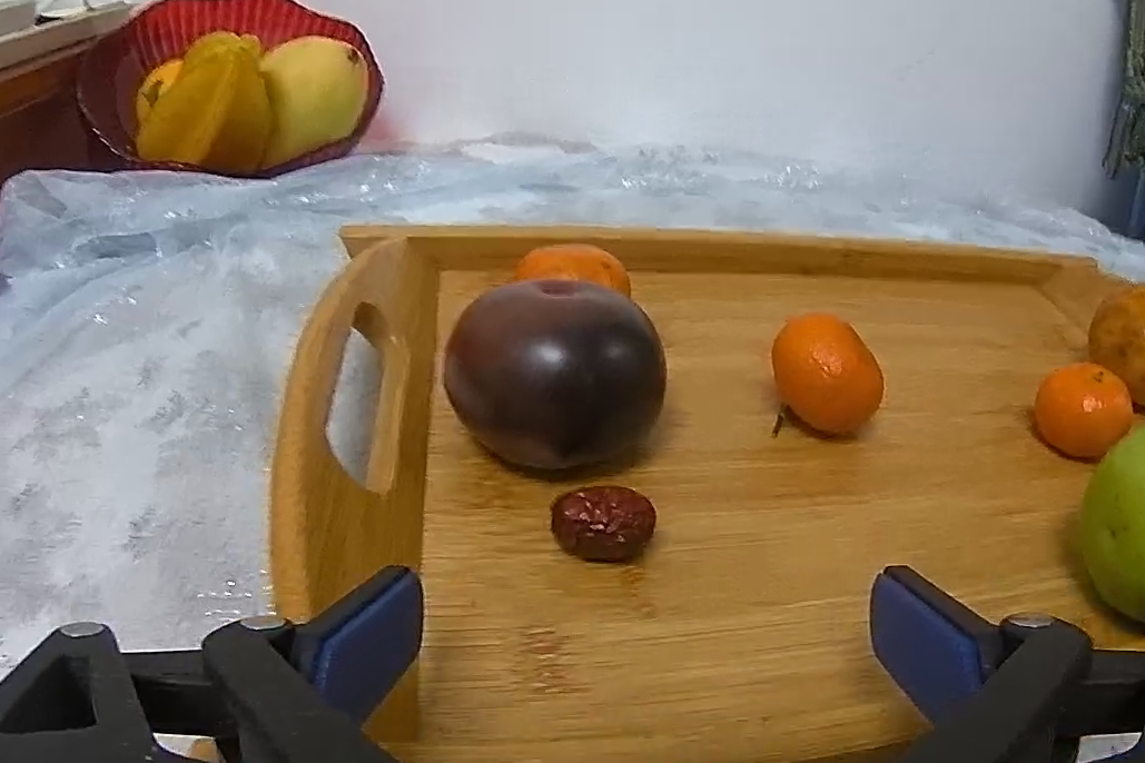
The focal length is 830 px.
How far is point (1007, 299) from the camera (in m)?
0.379
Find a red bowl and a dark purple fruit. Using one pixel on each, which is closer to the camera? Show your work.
Red bowl: pixel (109, 78), depth: about 44.0 cm
Dark purple fruit: pixel (554, 369), depth: about 21.3 cm
Comparison: 21.3 < 44.0
Closer to the camera: dark purple fruit
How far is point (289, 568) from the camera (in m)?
0.156
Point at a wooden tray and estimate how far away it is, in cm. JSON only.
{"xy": [714, 665], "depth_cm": 18.1}
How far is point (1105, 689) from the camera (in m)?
0.083
